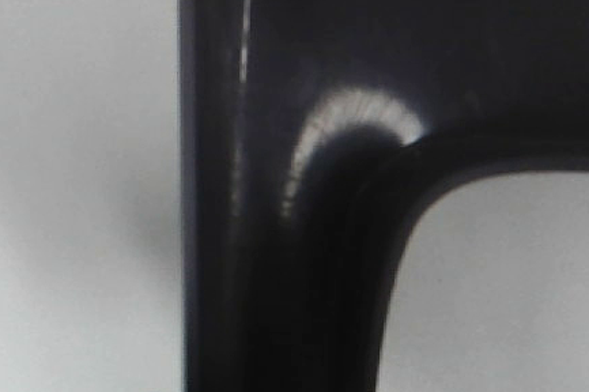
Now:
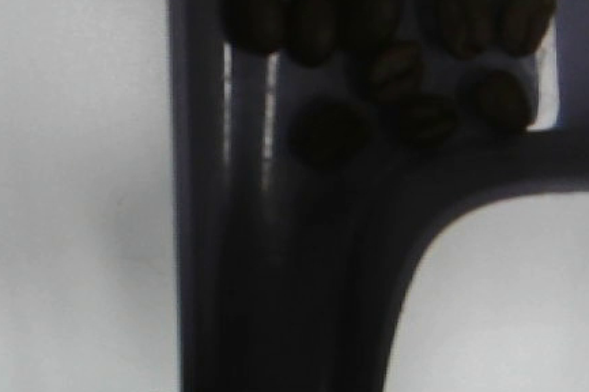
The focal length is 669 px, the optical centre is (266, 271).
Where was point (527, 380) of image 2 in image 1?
out of view
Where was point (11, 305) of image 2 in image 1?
out of view
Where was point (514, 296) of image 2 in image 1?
out of view
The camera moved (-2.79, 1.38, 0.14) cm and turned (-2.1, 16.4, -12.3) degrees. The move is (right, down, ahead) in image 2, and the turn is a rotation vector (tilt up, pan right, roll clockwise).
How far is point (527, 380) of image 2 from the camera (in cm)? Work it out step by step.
In image 1: out of view, so can't triangulate
Depth: about 18.9 cm
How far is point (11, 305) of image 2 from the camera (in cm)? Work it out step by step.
In image 1: out of view, so can't triangulate
Depth: about 16.5 cm
